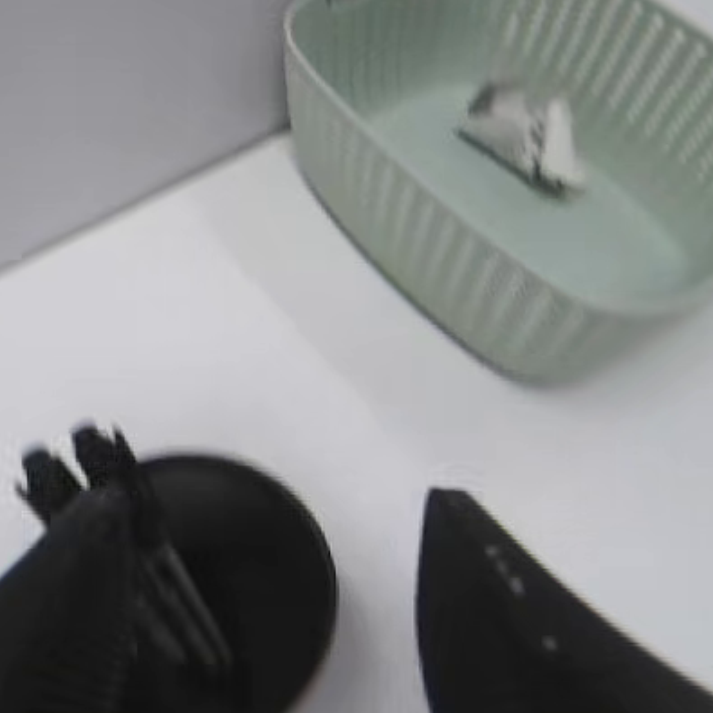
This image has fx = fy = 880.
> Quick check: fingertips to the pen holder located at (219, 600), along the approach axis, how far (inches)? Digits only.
4.0
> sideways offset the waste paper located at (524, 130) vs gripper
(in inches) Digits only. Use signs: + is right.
+5.0
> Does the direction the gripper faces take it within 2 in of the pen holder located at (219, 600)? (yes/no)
no
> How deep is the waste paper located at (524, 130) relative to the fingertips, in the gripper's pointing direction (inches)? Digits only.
13.4
